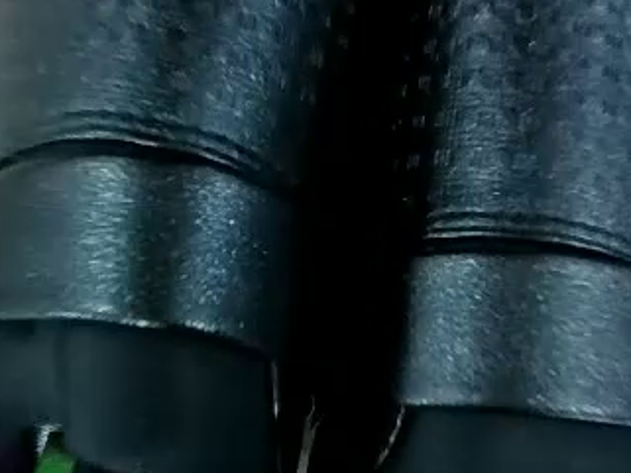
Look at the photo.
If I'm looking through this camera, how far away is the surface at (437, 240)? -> About 0.096 m
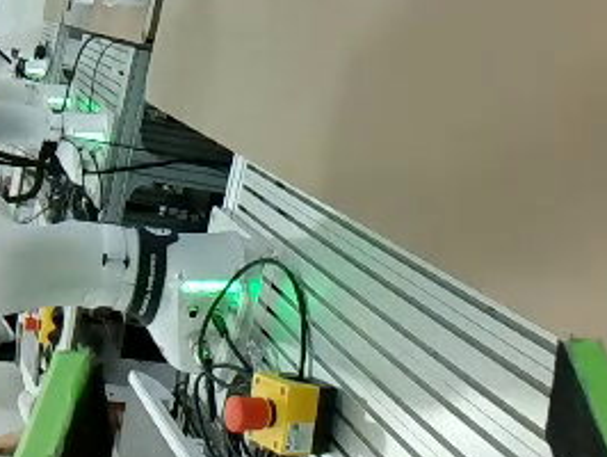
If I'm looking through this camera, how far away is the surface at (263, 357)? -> About 1.004 m
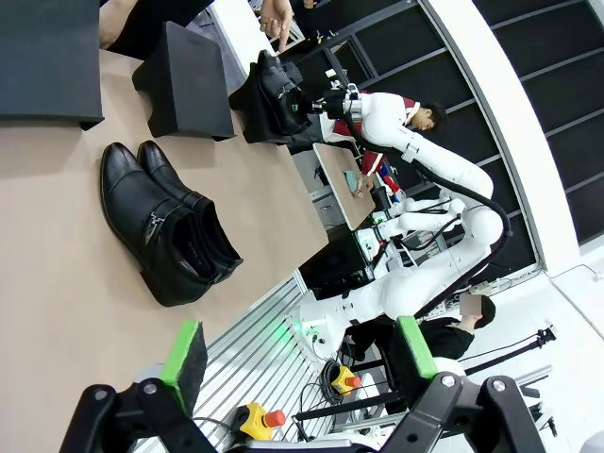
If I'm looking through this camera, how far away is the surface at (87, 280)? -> About 0.379 m
